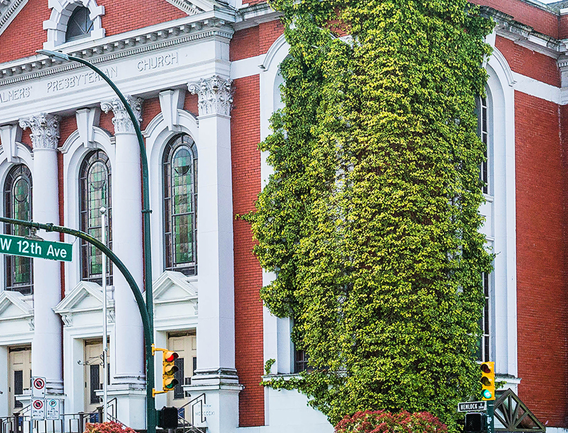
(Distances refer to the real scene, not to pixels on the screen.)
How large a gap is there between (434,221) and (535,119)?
6434mm

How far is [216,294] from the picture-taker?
35258mm

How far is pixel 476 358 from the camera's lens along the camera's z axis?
3458 centimetres

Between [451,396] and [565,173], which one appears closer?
[451,396]

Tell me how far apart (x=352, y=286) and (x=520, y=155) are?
6725 mm

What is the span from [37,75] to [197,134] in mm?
6298

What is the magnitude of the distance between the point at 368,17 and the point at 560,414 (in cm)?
1158

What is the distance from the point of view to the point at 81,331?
38.8 meters

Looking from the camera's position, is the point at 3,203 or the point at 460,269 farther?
the point at 3,203

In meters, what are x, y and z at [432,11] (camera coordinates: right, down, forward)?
(3.39, -4.66, 33.53)

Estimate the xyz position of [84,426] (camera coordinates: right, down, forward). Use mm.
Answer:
(-4754, 5023, 35484)

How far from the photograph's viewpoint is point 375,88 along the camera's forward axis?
32.5 metres

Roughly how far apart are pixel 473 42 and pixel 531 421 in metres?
9.05

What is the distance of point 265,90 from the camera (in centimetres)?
3534

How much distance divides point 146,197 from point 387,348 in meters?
7.20

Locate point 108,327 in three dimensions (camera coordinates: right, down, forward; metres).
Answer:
(-4.52, 2.87, 38.17)

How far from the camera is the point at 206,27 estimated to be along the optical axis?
3590 cm

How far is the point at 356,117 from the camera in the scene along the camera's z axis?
32945 mm

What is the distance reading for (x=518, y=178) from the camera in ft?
120

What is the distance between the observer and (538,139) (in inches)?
1477

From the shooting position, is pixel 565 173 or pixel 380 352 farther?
pixel 565 173
